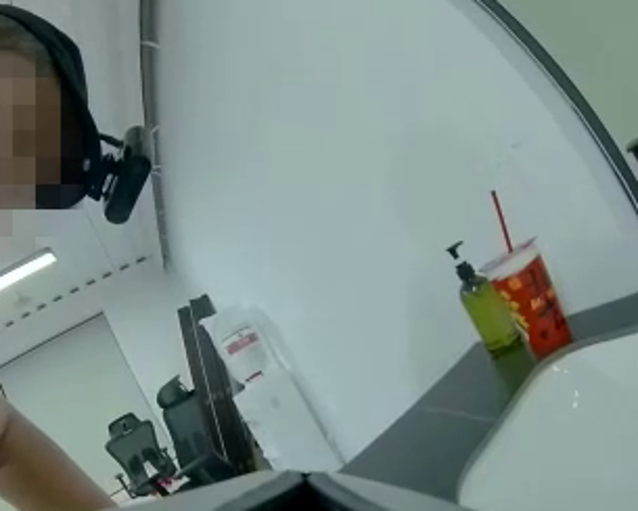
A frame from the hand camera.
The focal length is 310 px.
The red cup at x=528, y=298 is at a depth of 0.37 meters.
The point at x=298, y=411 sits 1.58 meters from the camera.
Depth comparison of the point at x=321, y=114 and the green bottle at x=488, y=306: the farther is the point at x=321, y=114.
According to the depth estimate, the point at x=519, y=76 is 0.42 meters from the camera.
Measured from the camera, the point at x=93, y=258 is 3.15 meters away.
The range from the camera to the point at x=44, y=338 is 3.07 meters.
